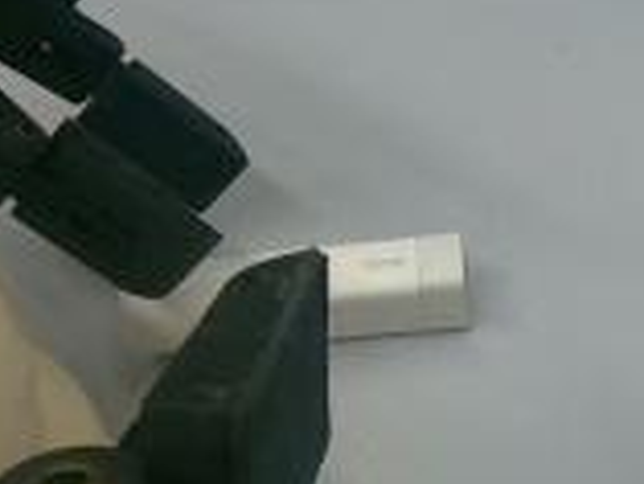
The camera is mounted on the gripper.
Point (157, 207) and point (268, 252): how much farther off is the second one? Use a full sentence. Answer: The depth gap between point (157, 207) and the farther point (268, 252) is 0.069 m.
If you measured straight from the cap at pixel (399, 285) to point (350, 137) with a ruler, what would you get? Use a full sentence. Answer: Measured point to point, the cap at pixel (399, 285) and point (350, 137) are 0.090 m apart.
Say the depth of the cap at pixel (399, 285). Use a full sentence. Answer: The distance from the camera to the cap at pixel (399, 285) is 0.223 m.
